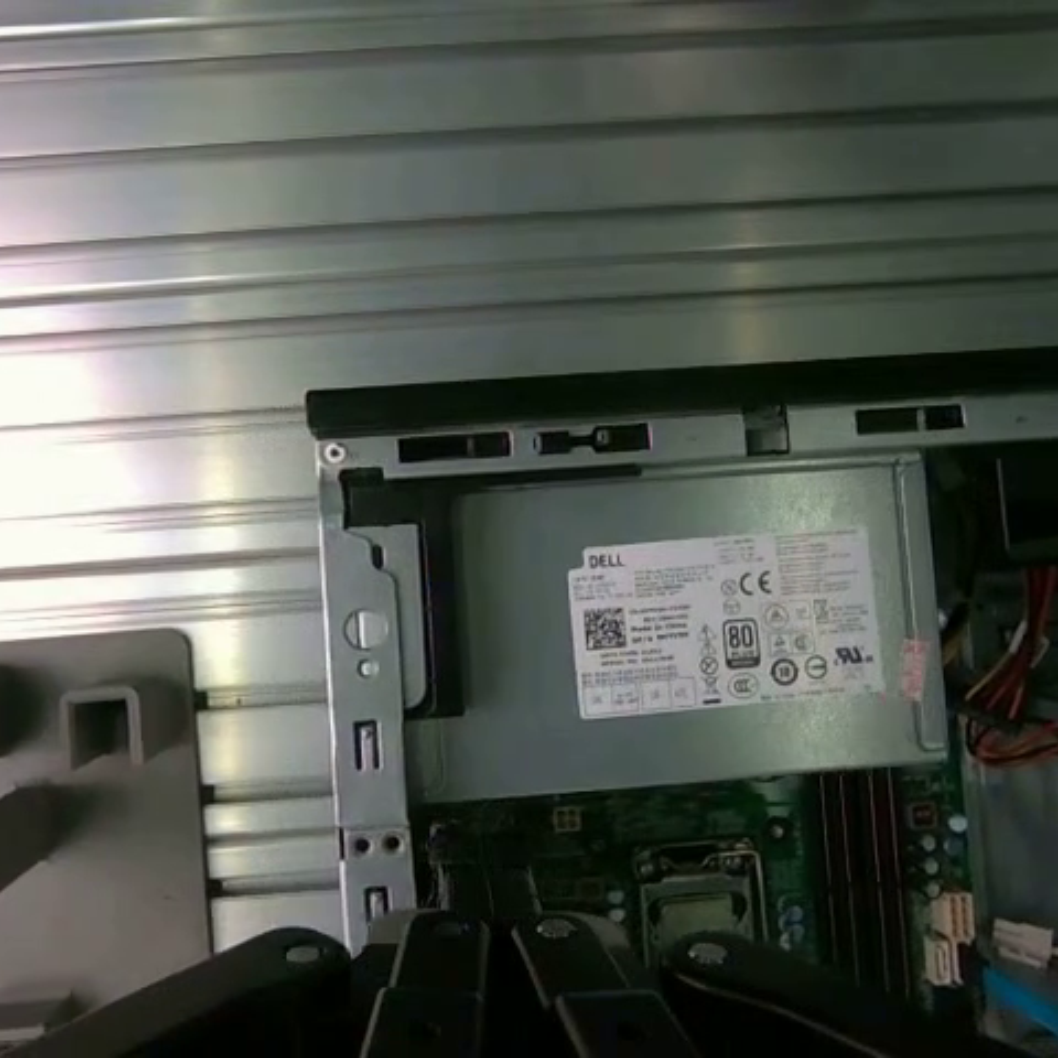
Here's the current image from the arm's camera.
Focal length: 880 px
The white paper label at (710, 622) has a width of 42 mm.
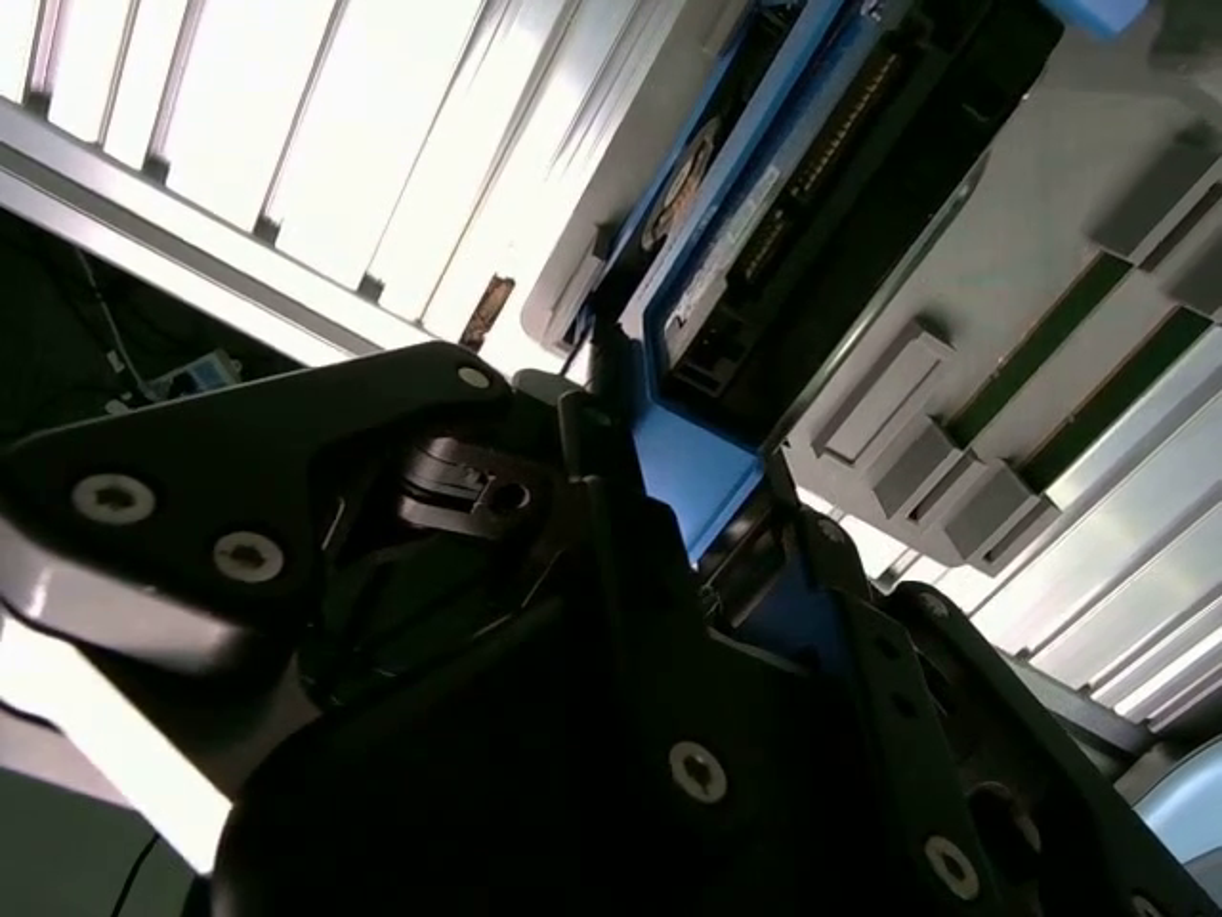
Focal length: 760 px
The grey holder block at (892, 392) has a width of 23 mm.
